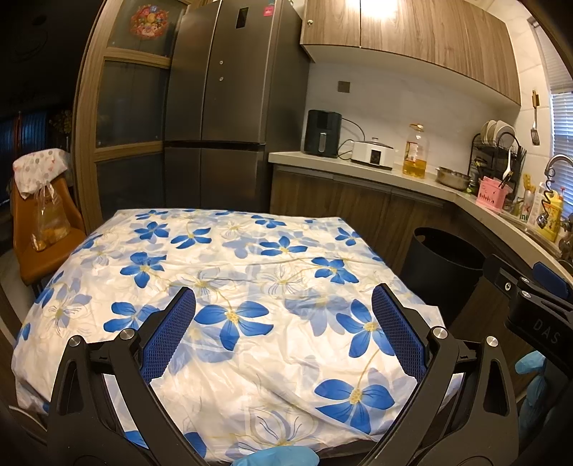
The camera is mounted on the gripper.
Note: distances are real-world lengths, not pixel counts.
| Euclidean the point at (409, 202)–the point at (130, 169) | 1.579 metres |
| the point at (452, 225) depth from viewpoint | 0.841 metres |
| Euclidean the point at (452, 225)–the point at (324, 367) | 1.005 metres |
